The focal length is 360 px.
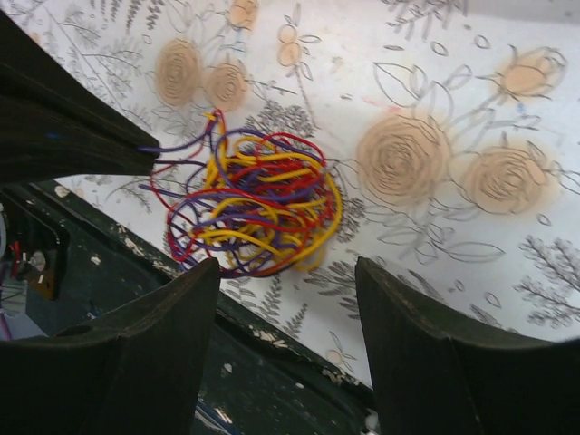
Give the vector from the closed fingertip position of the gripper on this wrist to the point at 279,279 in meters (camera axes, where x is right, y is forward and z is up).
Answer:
(-0.005, 0.047, -0.013)

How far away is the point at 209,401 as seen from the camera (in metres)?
0.239

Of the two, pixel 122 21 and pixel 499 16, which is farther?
pixel 122 21

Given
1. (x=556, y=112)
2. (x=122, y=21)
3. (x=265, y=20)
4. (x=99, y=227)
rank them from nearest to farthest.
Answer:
(x=556, y=112)
(x=265, y=20)
(x=122, y=21)
(x=99, y=227)

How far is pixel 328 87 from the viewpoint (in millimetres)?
169

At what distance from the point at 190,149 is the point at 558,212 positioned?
0.187 meters

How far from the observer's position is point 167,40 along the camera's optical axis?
218 mm

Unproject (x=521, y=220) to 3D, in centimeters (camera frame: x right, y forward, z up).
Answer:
(8.9, 13.6, 0.0)

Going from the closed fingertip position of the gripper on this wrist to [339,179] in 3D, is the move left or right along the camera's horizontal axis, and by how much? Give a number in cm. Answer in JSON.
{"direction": "right", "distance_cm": 2.5}

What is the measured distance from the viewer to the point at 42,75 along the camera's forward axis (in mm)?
108

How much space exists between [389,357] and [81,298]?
29.1 cm

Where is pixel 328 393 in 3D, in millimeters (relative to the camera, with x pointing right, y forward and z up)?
(21, 196, -95)

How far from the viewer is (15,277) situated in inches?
13.97

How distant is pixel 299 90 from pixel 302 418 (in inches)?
7.11

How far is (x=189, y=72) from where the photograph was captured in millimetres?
212

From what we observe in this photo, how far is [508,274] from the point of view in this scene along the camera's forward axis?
0.140 meters

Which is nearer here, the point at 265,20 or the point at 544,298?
the point at 544,298

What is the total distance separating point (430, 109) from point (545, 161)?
0.154ft

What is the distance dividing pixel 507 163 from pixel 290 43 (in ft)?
0.375

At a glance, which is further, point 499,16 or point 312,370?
point 312,370

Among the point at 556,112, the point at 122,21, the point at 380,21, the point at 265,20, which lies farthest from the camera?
the point at 122,21

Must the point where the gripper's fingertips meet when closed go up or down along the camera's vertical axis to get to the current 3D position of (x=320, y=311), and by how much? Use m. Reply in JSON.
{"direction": "down", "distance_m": 0.028}

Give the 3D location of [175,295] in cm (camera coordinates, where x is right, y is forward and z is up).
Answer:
(-3.2, 10.0, -2.1)

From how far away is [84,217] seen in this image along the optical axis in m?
0.302

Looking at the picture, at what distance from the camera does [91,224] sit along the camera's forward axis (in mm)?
298

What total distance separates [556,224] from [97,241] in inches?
11.99

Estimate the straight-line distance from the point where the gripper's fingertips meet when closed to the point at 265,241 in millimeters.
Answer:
22
